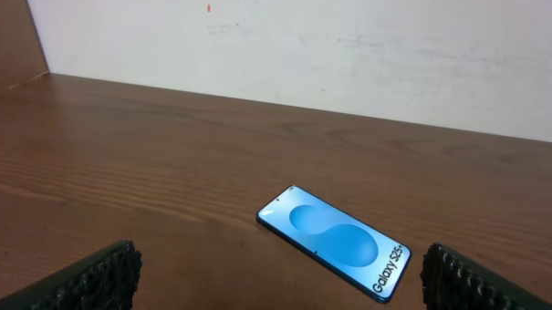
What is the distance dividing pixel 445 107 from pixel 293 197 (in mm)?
411

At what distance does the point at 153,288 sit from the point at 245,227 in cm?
10.4

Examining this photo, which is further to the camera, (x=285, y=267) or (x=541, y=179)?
(x=541, y=179)

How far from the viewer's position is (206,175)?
0.388 meters

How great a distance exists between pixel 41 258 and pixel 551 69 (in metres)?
0.794

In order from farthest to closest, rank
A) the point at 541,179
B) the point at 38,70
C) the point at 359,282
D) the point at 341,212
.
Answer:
the point at 38,70 → the point at 541,179 → the point at 341,212 → the point at 359,282

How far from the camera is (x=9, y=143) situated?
1.320 ft

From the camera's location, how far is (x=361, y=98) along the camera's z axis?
0.584 meters

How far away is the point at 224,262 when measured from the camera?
0.919ft

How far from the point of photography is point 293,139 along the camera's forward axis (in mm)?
491

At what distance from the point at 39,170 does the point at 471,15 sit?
683 millimetres

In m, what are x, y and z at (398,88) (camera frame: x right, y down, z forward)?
(0.237, -0.128, 0.567)

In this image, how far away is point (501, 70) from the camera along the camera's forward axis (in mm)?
530

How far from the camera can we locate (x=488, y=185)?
0.432m

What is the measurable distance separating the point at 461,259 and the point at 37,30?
2.505 feet

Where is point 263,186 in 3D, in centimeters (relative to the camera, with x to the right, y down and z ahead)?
(-1.6, 4.0, 38.1)

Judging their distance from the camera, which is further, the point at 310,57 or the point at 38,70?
the point at 38,70

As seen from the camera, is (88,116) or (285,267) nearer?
(285,267)

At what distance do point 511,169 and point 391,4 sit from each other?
34.4 cm

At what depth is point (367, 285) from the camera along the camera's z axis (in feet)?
0.870

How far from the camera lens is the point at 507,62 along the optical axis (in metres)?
0.522

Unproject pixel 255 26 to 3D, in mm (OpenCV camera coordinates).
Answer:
(-38, -232, 535)

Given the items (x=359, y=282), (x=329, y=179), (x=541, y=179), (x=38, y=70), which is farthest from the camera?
(x=38, y=70)
